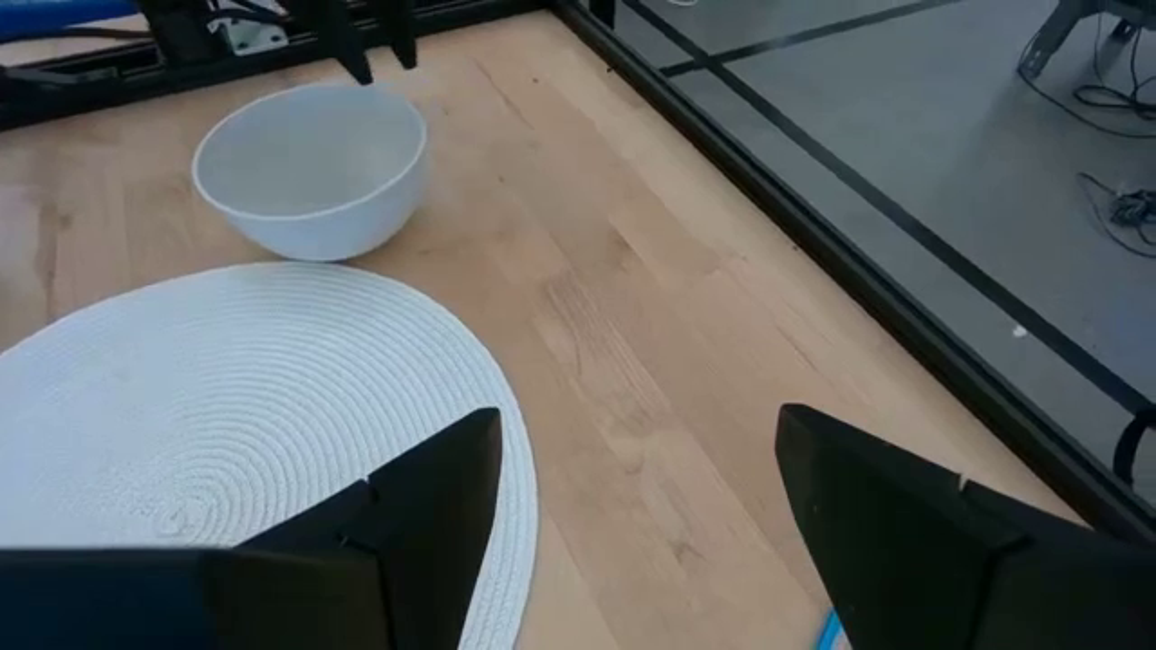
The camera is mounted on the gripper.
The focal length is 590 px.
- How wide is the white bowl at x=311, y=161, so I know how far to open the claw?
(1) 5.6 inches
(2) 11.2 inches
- 1
